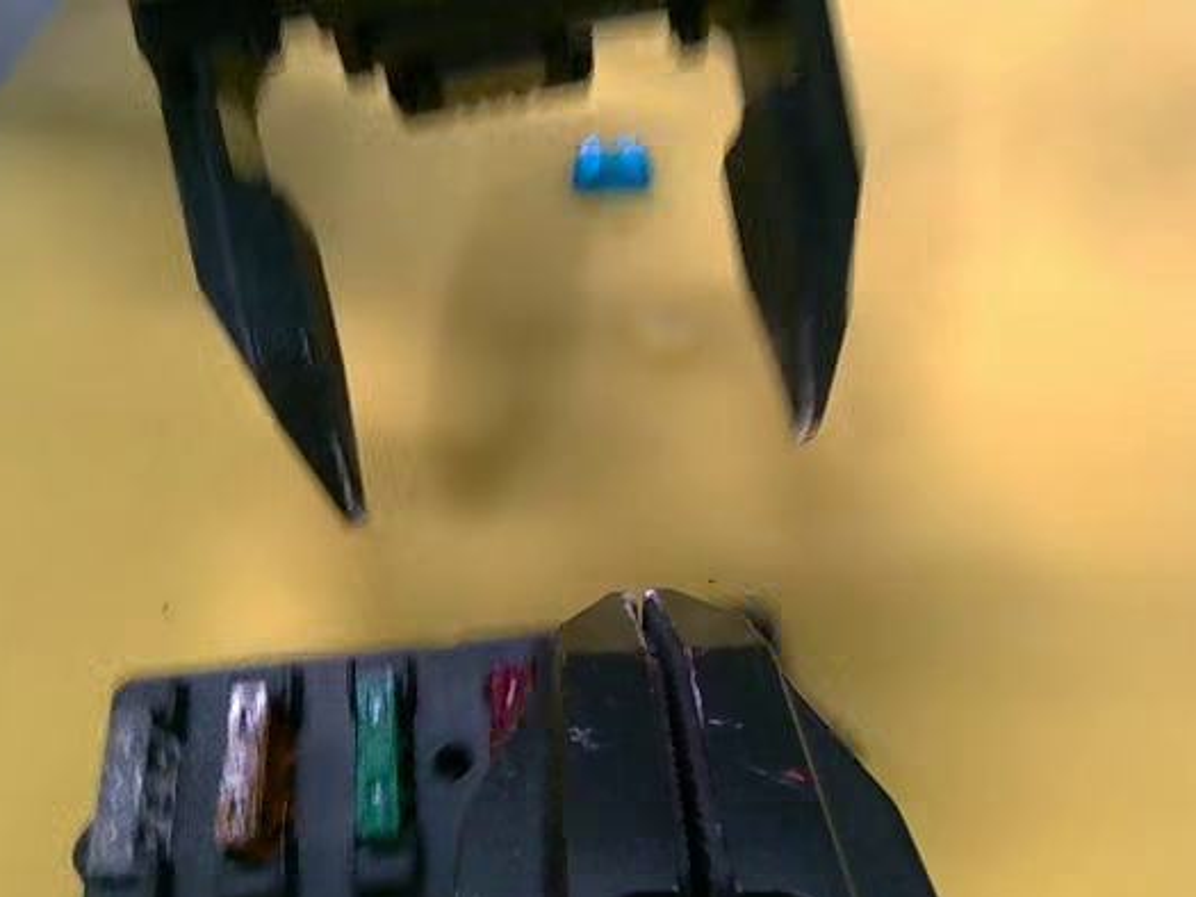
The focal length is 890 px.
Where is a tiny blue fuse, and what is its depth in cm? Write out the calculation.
Location: (609, 167)
Opposite edges: (572, 166), (650, 166)
Size in the image = 650 - 572 = 78 px
Physical size ~ 1.8 cm
Depth = focal length * physical size / size in the image = 890 * 1.8 / 78 = 20.5 cm
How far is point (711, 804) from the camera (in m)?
0.063
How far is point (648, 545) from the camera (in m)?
0.160
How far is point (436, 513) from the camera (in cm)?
16.5
